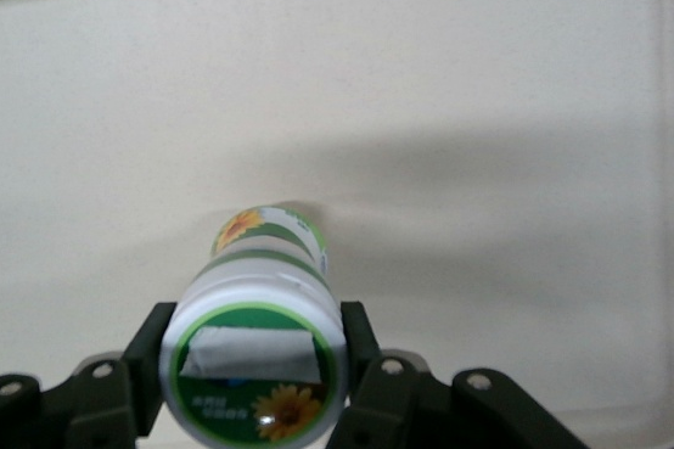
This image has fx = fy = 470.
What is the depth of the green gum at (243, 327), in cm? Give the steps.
Physical size ≈ 4.8 cm
Edge pixels: (167, 327), (343, 327)
Size in the image = 343 − 167 = 176 px
Distance = focal length × physical size ÷ size in the image = 470 × 4.8 ÷ 176 = 12.8 cm
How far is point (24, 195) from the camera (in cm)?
23.7
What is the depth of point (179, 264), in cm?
23.8
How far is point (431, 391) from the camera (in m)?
0.102
